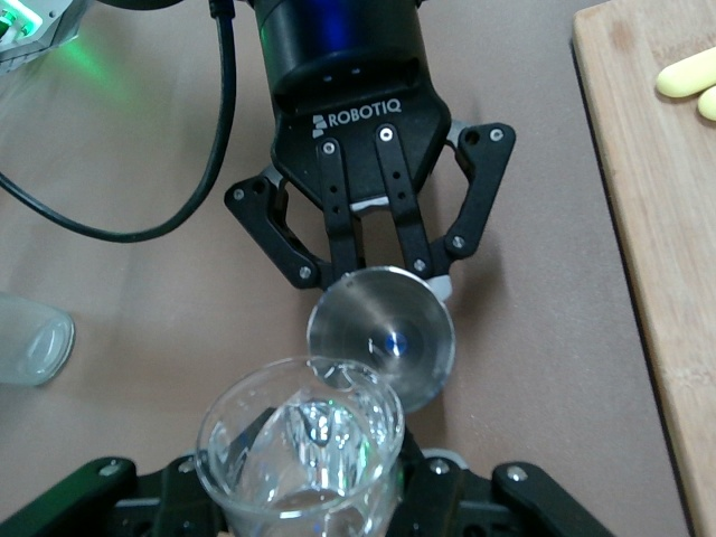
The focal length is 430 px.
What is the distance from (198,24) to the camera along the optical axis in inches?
19.94

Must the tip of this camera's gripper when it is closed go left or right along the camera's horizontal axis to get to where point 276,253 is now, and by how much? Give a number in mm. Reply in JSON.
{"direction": "left", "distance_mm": 24}

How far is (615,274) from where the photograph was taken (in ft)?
0.755

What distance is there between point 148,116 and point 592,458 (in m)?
0.510

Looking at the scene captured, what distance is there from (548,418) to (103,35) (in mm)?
719

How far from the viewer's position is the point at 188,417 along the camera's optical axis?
30.7cm

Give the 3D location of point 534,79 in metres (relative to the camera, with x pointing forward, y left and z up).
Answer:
(0.294, -0.119, 0.130)

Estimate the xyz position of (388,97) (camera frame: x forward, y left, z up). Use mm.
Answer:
(178, -11, 71)

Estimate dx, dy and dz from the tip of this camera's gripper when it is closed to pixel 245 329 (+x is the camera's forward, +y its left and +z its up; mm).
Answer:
(152, 73, 17)

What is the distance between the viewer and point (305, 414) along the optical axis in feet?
0.432

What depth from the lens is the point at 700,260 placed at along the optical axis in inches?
7.92

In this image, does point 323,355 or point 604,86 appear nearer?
point 323,355

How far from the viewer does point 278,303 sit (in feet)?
1.025

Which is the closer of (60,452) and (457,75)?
(457,75)

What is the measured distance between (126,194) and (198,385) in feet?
0.776

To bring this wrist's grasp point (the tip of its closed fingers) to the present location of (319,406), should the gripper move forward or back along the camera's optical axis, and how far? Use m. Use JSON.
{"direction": "back", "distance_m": 0.031}

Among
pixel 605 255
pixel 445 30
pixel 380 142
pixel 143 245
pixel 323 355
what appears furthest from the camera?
pixel 143 245

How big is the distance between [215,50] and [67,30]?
1.189 ft

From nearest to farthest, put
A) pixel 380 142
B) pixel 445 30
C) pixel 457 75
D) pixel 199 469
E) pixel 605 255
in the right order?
pixel 199 469 < pixel 380 142 < pixel 605 255 < pixel 457 75 < pixel 445 30

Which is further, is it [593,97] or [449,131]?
[593,97]

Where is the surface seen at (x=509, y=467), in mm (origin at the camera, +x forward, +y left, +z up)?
(104, -36, -48)

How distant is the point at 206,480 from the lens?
9.7 centimetres

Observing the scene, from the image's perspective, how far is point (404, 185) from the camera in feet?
0.557

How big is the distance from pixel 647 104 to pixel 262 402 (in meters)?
0.254

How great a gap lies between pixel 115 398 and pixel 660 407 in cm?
36.7

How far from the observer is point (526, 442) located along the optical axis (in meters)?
0.219

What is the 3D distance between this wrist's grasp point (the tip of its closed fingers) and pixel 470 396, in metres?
0.103
